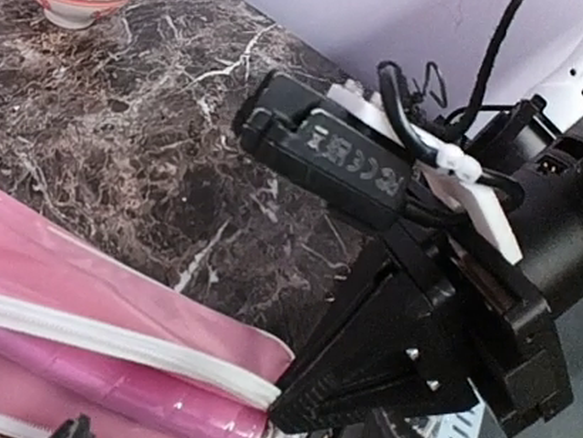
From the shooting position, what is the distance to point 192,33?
459 mm

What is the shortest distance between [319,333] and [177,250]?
14.4cm

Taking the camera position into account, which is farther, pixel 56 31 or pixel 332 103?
pixel 56 31

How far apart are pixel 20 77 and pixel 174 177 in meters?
0.142

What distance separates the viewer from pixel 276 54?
51.1cm

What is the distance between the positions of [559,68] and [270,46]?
0.304 m

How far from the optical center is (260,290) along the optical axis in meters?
0.314

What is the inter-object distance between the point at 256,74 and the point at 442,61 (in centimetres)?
26.8

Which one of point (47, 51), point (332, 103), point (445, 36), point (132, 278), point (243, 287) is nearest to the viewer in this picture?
point (332, 103)

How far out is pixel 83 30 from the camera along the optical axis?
1.242ft

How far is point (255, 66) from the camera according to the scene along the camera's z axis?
474 millimetres

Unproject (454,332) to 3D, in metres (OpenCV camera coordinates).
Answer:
(0.055, 0.038, 0.155)

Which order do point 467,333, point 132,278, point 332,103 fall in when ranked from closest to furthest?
point 332,103 → point 467,333 → point 132,278

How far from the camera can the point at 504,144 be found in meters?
0.361

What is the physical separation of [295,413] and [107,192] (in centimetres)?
19.2

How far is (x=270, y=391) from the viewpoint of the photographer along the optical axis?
0.597 feet

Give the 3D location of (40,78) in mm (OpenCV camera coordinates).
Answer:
(-187, -105, 322)

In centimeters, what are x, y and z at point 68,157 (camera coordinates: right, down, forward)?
(-14.6, -4.0, 29.6)

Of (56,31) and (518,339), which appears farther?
(56,31)

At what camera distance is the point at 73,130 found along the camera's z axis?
1.021ft

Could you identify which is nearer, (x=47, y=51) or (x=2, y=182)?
(x=2, y=182)

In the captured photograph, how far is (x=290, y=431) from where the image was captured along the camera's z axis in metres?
0.184
